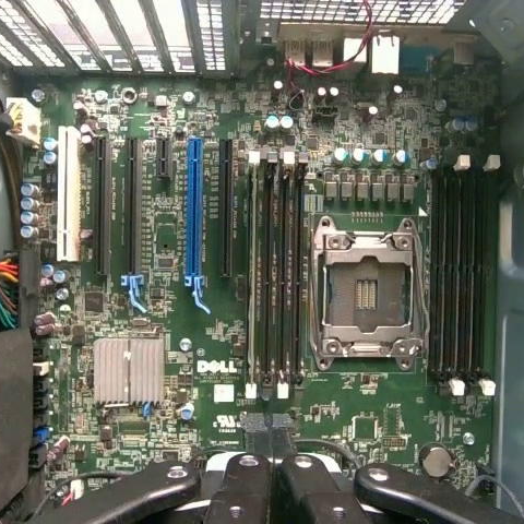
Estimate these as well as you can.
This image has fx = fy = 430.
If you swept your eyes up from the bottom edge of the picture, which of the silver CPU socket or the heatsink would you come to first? The heatsink
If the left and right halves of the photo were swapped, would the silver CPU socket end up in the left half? Yes
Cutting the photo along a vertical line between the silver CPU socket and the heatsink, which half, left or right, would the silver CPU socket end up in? Right
